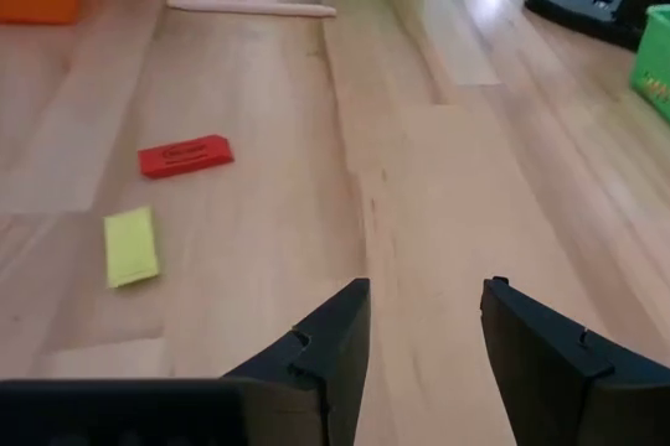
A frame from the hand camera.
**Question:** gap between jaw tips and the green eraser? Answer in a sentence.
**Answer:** The green eraser is located 15.4 centimetres from the end effector's fingertips.

